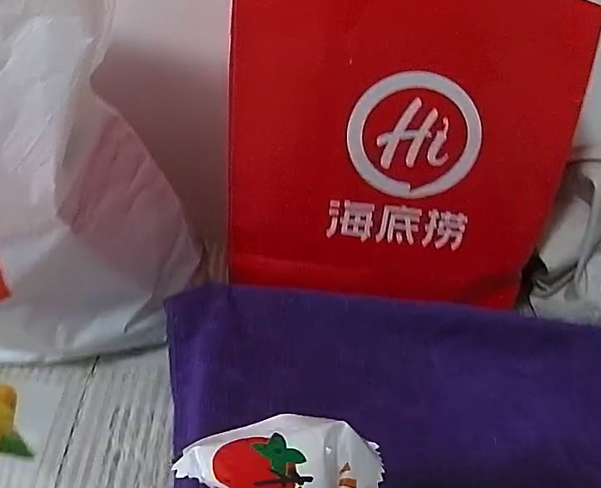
the surface at [288, 2] depth (cm): 27.7
Euclidean distance the surface at [378, 199] to the surface at [90, 215] (cm): 17.9
depth of the surface at [298, 475] (cm): 10.8
the surface at [231, 244] behind the surface at [269, 444] (depth) (cm): 25.4
the surface at [41, 462] distance from viewpoint (cm): 26.5
the surface at [378, 199] depth beyond the surface at [90, 215] (cm): 8.1
